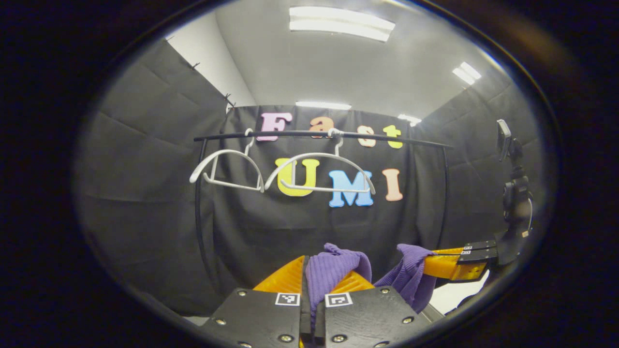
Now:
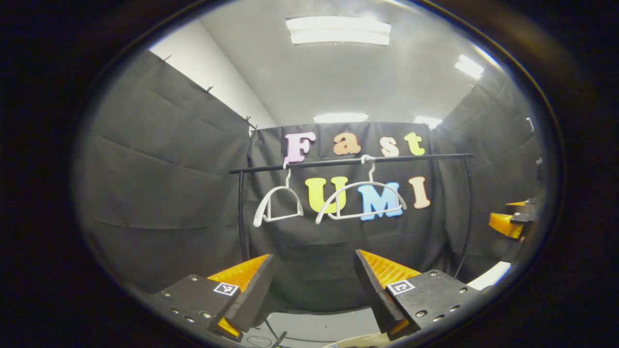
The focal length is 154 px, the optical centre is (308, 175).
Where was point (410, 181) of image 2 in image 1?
[384, 172]
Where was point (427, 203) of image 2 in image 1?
[400, 196]
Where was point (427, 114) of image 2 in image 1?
[411, 112]
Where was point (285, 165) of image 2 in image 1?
[247, 132]
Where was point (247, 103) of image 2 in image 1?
[232, 84]
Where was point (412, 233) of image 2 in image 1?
[382, 225]
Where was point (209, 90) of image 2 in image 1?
[195, 66]
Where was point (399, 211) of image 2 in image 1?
[370, 201]
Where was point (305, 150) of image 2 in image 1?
[280, 129]
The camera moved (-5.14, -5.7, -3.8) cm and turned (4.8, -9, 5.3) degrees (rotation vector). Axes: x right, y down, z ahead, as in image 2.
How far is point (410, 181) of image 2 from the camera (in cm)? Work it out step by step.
Match in image 1: (384, 172)
Lens distortion: too large to triangulate
Estimated depth: about 102.0 cm
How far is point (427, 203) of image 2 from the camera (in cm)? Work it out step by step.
Match in image 1: (400, 196)
Lens distortion: too large to triangulate
Estimated depth: about 91.3 cm
